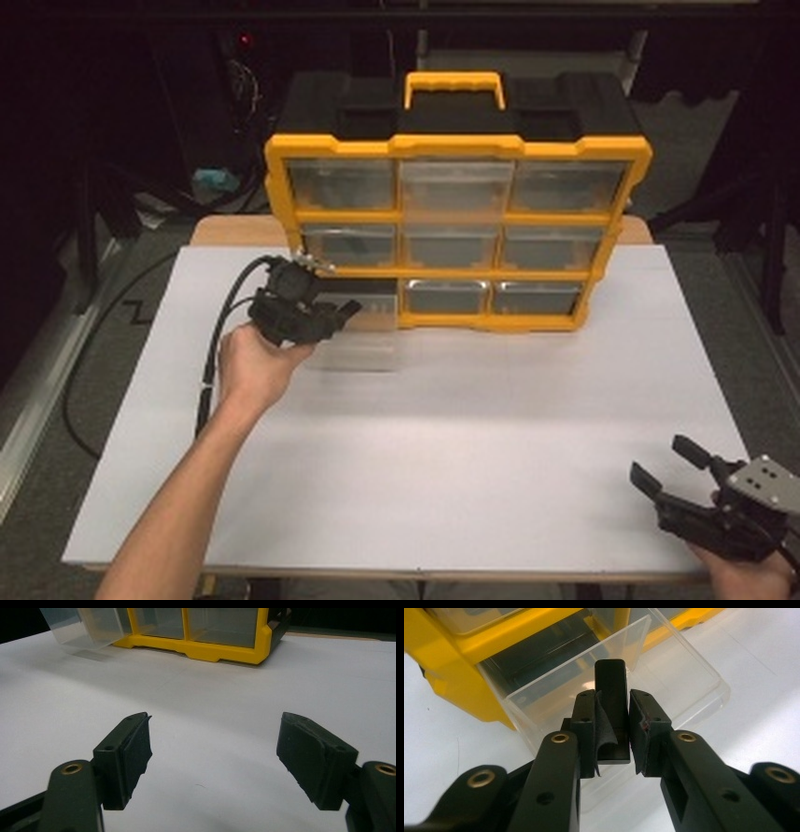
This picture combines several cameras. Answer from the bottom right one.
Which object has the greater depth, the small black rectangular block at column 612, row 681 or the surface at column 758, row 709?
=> surface at column 758, row 709
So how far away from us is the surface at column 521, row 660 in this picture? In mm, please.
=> 211
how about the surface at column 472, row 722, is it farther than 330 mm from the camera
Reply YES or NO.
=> NO
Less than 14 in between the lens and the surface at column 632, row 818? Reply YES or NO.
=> YES
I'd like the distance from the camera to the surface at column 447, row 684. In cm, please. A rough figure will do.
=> 11
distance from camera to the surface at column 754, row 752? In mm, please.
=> 215
